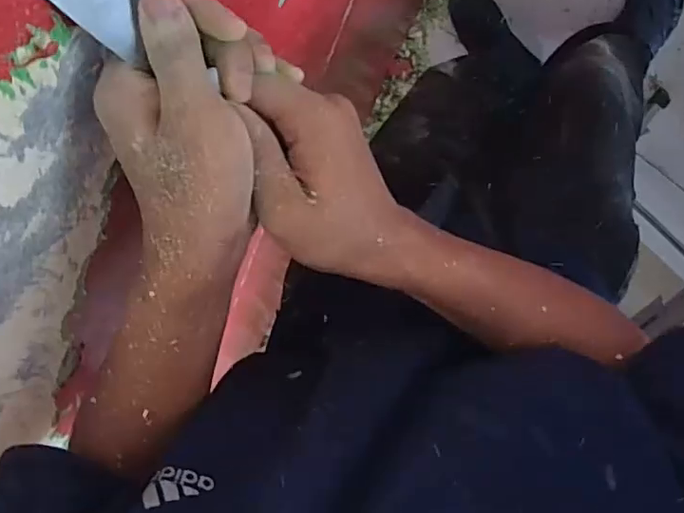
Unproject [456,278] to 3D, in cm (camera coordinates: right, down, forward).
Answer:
(6.1, 1.1, 30.7)

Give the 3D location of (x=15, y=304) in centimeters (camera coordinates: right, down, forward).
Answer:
(-17.3, 2.2, 27.6)

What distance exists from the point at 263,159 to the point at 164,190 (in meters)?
0.047

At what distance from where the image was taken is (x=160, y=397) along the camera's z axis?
12.25 inches

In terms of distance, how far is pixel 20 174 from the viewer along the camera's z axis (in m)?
0.227

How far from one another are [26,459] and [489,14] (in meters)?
1.248

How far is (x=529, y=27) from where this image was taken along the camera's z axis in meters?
1.185

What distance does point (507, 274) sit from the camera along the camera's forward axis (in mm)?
324

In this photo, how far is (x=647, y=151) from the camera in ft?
3.951

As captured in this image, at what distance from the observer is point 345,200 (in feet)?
0.885

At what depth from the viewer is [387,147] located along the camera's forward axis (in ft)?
2.236

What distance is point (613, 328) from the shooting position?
1.129 feet

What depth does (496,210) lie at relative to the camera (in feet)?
1.758

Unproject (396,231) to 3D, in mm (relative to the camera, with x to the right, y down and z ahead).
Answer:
(27, -13, 293)
